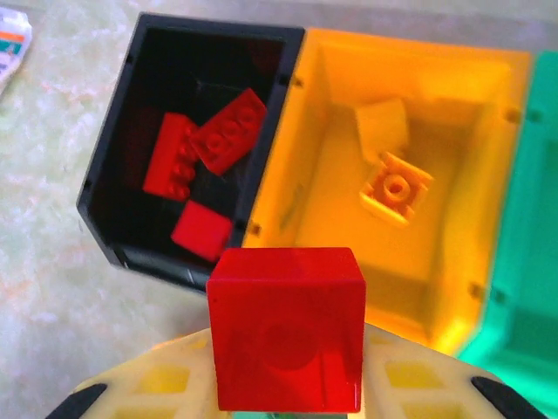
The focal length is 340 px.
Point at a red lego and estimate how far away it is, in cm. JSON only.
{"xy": [288, 305], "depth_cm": 6.7}
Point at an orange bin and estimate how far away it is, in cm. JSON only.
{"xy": [425, 265], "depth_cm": 23.5}
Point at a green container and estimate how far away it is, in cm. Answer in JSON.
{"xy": [514, 345], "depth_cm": 21.7}
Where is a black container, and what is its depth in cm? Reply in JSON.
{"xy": [187, 65], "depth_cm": 27.2}
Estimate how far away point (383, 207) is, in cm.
20.9
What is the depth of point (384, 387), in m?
0.061
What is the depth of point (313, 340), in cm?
6.8
